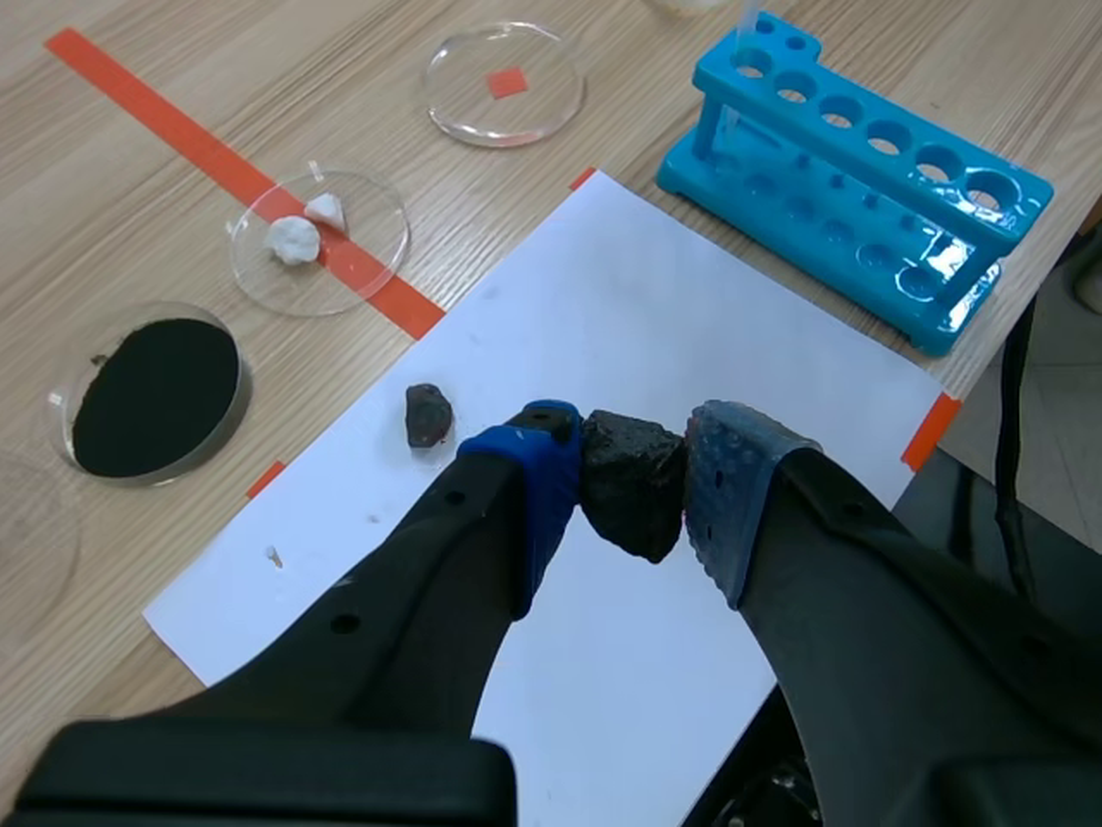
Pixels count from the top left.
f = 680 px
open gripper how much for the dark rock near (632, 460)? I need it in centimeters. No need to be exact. 2 centimeters
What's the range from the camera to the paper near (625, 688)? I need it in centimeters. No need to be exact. 26 centimeters
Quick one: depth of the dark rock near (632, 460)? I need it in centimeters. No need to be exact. 14 centimeters
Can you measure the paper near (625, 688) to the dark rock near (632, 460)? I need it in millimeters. 150 millimeters
